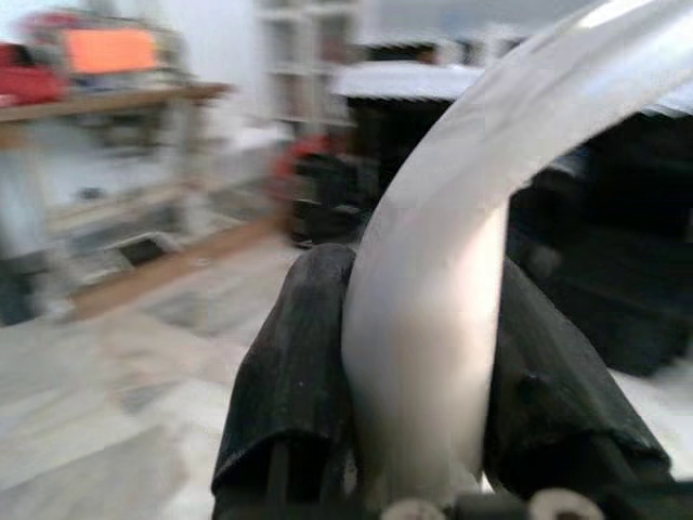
Between the point at 437,198 and the point at 494,120, what's the distance, in centimeters? Digits only.
1.6

Estimate the distance between the camera and the point at 437,198. [centimeters] Digits only.
7.4

In this picture, how far from the camera is the point at 360,363, in centimeters? Digits only.
6.1

